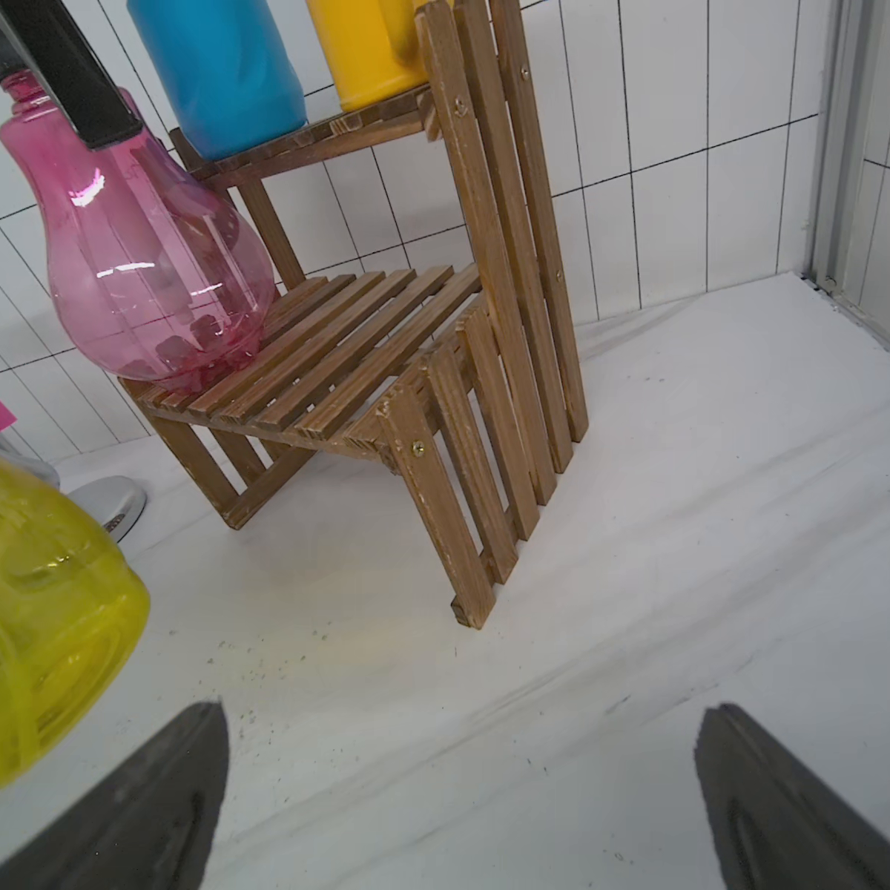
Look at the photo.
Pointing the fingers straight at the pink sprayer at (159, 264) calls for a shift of 21.0 centimetres to the left and 4.0 centimetres up.
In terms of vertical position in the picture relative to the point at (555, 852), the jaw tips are further up.
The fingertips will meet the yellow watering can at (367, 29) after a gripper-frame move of 5.3 centimetres to the left, 15.4 centimetres up and 26.1 centimetres forward.
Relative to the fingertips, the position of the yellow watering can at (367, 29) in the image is higher.
